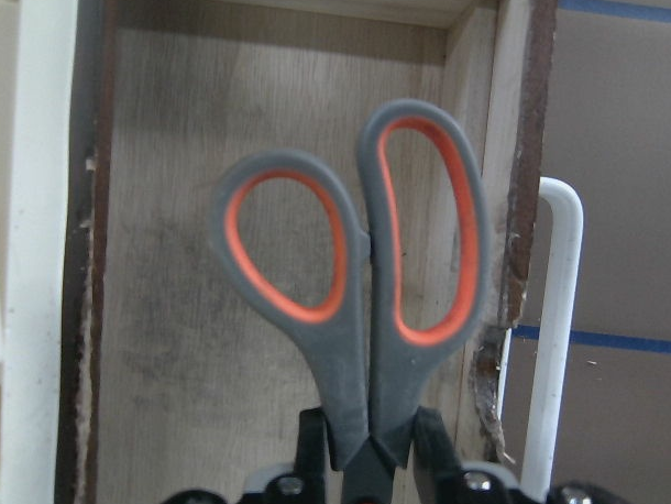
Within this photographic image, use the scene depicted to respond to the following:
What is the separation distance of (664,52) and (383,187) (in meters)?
0.34

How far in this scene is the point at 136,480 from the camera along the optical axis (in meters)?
0.24

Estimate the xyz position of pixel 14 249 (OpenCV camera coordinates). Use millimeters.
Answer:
(-87, -1, 137)

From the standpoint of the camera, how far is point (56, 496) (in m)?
0.16

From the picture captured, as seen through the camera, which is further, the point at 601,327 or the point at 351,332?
the point at 601,327

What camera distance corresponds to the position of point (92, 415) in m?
0.16

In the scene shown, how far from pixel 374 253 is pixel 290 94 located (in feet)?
0.40

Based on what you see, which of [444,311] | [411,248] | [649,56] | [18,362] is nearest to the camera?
[18,362]

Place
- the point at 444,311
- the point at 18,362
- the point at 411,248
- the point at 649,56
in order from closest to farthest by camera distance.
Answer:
the point at 18,362
the point at 444,311
the point at 411,248
the point at 649,56

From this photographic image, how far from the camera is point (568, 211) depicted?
218 mm

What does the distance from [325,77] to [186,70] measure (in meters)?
0.06

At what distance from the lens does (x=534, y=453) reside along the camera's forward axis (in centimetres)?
23.0

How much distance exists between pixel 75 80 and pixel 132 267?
10.9 centimetres

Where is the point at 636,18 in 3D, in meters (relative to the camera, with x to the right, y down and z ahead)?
(0.215, -0.167, 0.367)

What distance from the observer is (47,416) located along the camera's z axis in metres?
0.15

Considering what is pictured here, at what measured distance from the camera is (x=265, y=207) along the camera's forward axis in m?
0.24

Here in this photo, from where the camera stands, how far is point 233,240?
146 millimetres

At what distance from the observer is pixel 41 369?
0.475ft

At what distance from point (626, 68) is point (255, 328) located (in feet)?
1.06

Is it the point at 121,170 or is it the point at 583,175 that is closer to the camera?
the point at 121,170

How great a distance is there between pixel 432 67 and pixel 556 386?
156 mm

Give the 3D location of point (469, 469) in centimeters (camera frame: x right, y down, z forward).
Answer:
(3.1, 5.1, 11.8)
